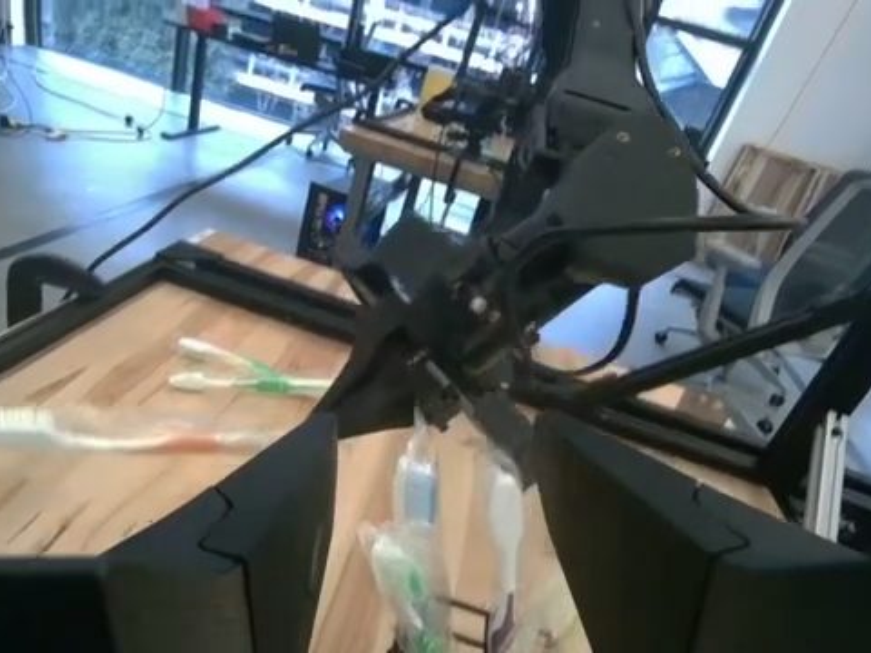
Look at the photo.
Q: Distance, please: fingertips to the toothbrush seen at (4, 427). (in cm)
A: 44.5 cm
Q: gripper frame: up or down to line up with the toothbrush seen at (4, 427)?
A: down
